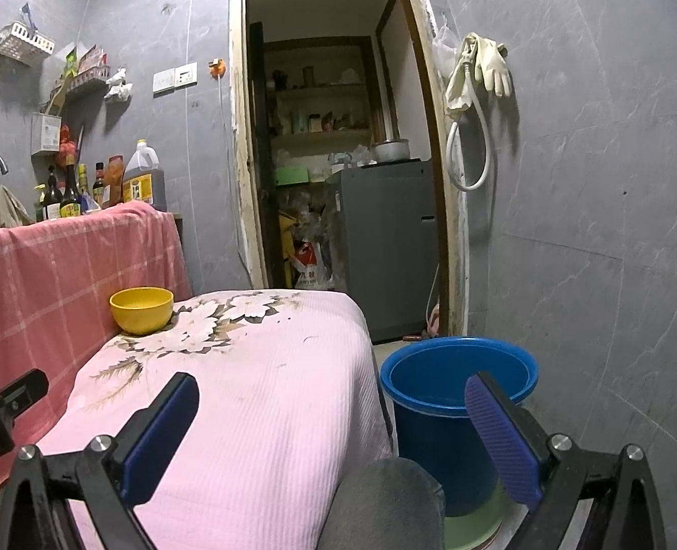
What is the distance between the camera and the blue bucket near (x=455, y=396)?
(A) 593 millimetres (B) 382 millimetres
(A) 593 millimetres

Looking at this photo, what's the depth of the green basin near (x=476, y=533)?
(A) 412 millimetres (B) 669 millimetres
(A) 412 millimetres

Straight-line distance, the green basin near (x=476, y=533) to the blue bucket near (x=455, y=396)?
(A) 183 millimetres (B) 313 millimetres (C) 920 millimetres (D) 537 millimetres
(B) 313 millimetres

Quick one: depth of the spot at pixel (x=355, y=458)?
(A) 952 millimetres (B) 286 millimetres (C) 522 millimetres
(B) 286 millimetres

Who is nearer to the camera, the spot at pixel (x=326, y=321) or the grey knee near (x=374, y=533)?
(A) the grey knee near (x=374, y=533) (B) the spot at pixel (x=326, y=321)
(A) the grey knee near (x=374, y=533)

